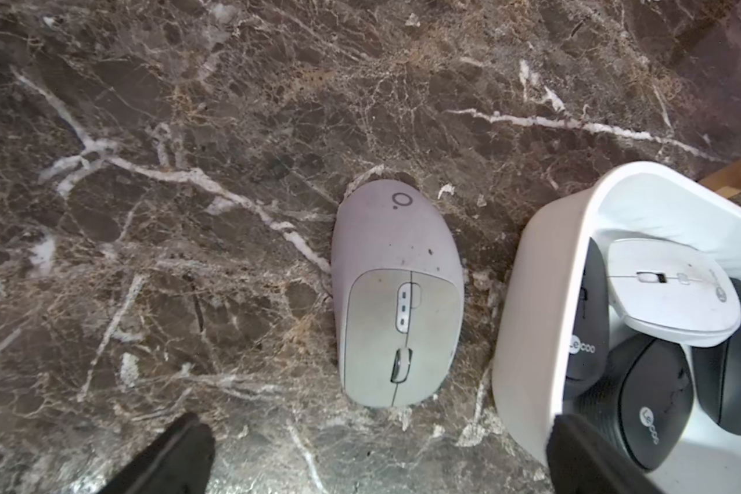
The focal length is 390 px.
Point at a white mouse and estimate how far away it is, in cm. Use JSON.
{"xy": [673, 296], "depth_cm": 23.4}
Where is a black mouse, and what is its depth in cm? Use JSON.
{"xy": [735, 367], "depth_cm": 25.5}
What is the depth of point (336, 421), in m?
0.200
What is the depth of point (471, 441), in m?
0.221
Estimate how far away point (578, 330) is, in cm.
21.4
